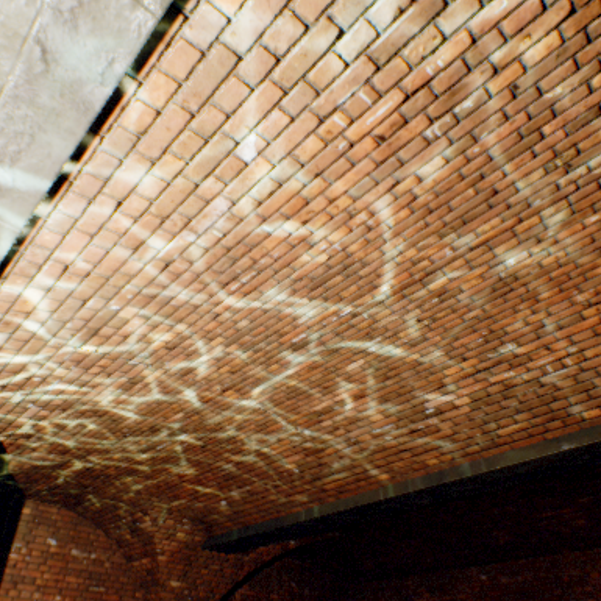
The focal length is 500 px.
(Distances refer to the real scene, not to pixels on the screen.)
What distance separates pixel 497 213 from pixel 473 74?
91 centimetres

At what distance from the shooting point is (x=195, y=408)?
4766 millimetres

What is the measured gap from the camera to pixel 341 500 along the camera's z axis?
231 inches

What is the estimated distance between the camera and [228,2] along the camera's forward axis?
73.3 inches

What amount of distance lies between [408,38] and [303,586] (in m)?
10.4

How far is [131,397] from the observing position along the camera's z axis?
454 centimetres

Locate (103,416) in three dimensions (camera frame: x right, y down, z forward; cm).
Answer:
(-198, 117, 483)

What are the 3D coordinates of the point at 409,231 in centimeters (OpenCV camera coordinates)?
(64, -38, 305)

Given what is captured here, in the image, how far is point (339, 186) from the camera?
2.71 metres

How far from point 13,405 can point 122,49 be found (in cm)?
372

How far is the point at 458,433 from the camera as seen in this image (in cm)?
470

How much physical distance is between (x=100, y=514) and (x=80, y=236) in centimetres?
604

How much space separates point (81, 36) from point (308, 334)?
2510mm

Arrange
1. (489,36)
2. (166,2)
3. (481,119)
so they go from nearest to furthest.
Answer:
(166,2)
(489,36)
(481,119)

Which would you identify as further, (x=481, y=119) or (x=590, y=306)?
(x=590, y=306)

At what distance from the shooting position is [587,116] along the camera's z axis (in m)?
2.52

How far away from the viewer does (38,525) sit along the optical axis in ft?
22.5

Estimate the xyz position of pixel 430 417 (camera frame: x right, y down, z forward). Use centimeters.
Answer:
(120, 111, 460)

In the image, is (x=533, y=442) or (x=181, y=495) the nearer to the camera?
(x=533, y=442)

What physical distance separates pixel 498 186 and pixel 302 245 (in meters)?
1.12

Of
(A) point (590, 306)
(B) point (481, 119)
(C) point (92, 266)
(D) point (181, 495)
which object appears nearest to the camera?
(B) point (481, 119)

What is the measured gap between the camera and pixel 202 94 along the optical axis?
2.13 meters

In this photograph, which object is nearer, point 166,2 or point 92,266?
point 166,2
